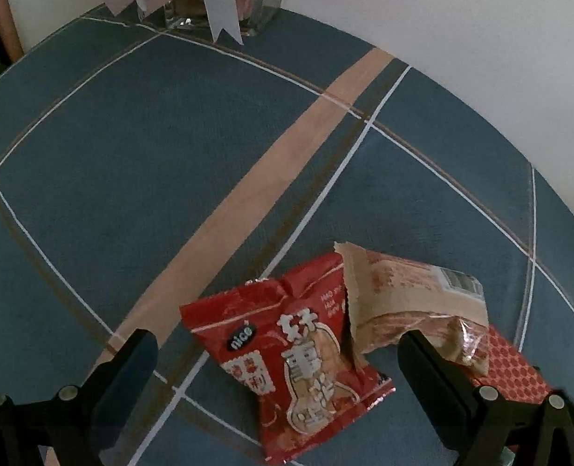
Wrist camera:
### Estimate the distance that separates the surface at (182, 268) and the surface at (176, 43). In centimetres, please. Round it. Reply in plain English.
The segment joining the surface at (182, 268) and the surface at (176, 43) has a length of 23 centimetres.

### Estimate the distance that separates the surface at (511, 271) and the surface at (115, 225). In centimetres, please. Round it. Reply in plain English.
The segment joining the surface at (511, 271) and the surface at (115, 225) has a length of 30 centimetres.

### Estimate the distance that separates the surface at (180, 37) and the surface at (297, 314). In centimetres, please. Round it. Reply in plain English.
The segment joining the surface at (180, 37) and the surface at (297, 314) has a length of 29 centimetres.

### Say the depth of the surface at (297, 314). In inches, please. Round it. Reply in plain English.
From where the picture was taken, the surface at (297, 314) is about 4 inches away.

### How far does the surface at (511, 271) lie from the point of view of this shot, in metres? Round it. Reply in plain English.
The distance between the lens and the surface at (511, 271) is 0.19 metres.

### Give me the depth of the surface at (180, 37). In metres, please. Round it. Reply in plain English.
From where the picture was taken, the surface at (180, 37) is about 0.23 metres away.

